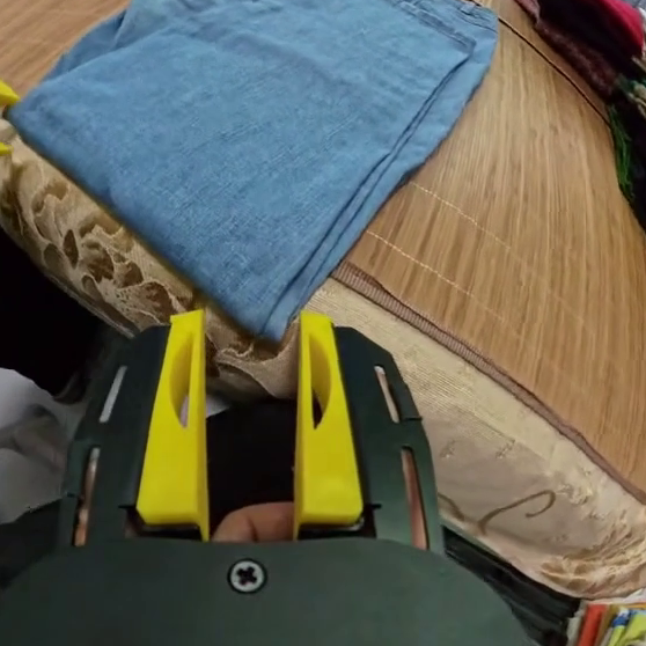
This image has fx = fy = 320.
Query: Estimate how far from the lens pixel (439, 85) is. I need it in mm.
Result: approximately 245 millimeters
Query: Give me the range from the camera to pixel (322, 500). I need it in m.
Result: approximately 0.063 meters
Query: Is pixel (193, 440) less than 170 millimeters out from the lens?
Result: yes
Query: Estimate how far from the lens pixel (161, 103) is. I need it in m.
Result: approximately 0.166 meters
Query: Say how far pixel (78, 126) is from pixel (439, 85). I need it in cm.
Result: approximately 29.6 centimeters
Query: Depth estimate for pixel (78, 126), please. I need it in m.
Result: approximately 0.145 meters
